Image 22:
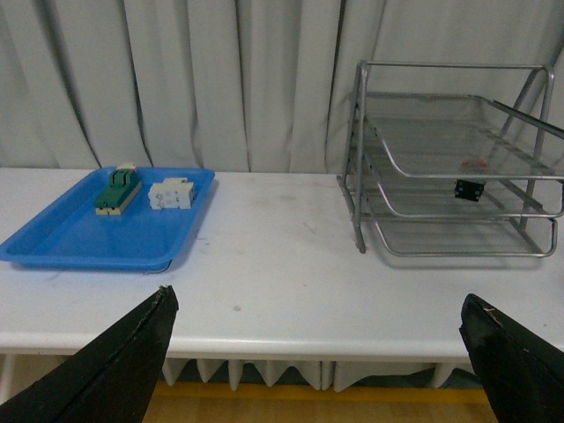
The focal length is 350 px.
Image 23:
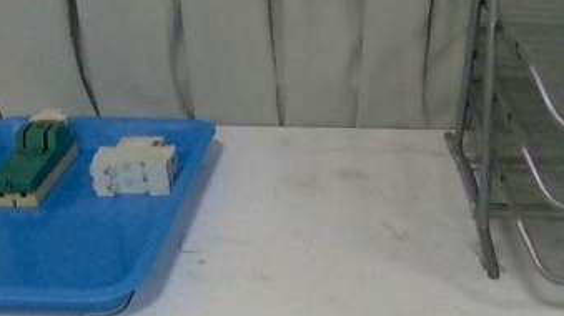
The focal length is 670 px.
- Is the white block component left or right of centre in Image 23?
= left
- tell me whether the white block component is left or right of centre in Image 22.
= left
